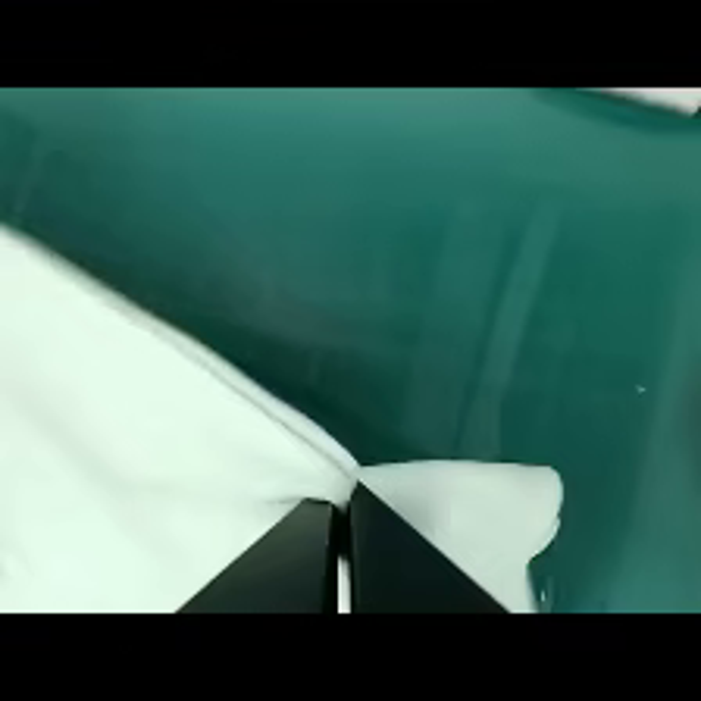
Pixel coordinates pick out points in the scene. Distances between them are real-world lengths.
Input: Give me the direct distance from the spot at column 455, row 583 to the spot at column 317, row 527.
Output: 3.3 centimetres
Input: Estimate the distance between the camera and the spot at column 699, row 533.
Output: 39.5 centimetres
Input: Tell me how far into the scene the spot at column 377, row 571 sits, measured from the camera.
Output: 11.8 centimetres
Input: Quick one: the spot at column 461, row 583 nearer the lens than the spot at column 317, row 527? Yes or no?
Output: yes
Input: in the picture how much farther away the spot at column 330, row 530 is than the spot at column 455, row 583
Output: 2.6 centimetres
